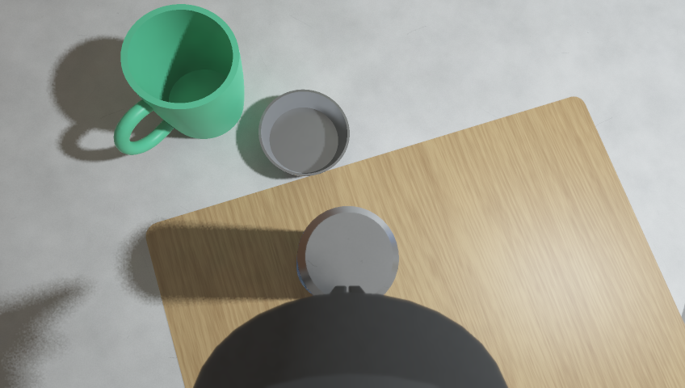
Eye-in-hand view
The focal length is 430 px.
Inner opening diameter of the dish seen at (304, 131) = 7 cm
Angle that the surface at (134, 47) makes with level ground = 89 deg
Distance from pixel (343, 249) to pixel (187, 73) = 24 cm
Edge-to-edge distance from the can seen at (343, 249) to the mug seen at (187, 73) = 11 cm
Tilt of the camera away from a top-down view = 13 deg
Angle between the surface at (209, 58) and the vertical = 6 deg
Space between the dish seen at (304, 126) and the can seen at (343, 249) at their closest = 4 cm
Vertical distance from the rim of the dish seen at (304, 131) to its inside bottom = 2 cm
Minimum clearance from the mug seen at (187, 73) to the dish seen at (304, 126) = 2 cm
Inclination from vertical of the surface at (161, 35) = 2 deg
